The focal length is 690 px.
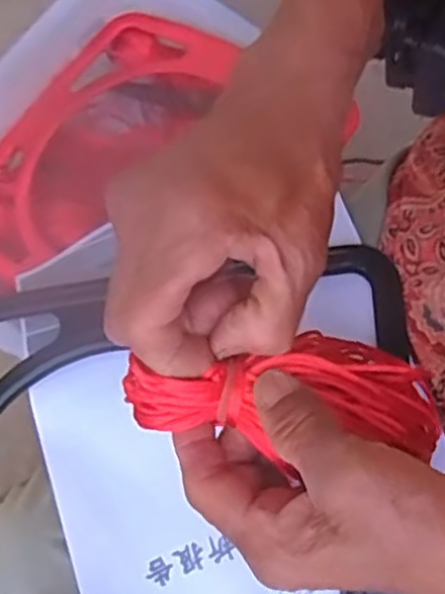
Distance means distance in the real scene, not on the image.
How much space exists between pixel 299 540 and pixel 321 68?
0.582 feet

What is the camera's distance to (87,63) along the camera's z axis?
2.810ft

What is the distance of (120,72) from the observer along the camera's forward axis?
0.83m

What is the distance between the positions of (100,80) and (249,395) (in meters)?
0.64

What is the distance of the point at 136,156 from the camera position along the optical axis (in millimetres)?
836

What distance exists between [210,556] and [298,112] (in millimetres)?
226

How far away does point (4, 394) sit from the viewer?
426 millimetres

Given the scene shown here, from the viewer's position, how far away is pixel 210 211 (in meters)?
0.25

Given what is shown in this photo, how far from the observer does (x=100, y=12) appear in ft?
2.79

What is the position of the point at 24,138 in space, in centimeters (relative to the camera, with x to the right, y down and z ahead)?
(-20.8, -16.1, 81.8)

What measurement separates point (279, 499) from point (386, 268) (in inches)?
6.72

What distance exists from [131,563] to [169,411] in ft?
0.45

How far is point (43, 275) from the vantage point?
46.1 centimetres

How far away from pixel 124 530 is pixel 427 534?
0.673 ft

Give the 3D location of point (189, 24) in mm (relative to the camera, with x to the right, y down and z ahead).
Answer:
(-30, -281, 819)

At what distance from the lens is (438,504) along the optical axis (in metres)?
0.22

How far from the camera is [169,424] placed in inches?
10.91

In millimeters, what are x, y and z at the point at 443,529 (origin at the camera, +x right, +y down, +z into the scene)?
(74, 78, 217)
